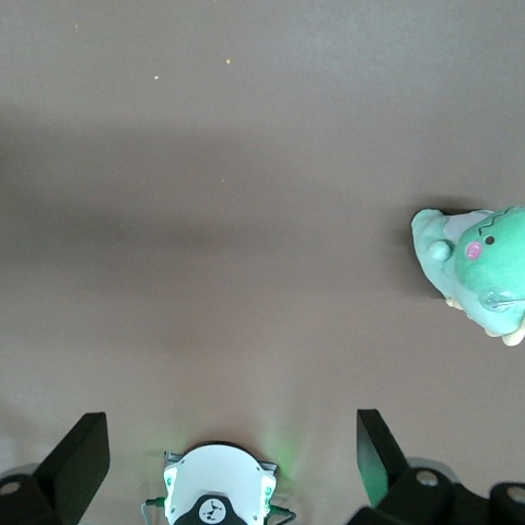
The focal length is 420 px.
Question: How far would my fingertips travel in a straight line to get to the green plush toy?
Answer: ~31.5 cm

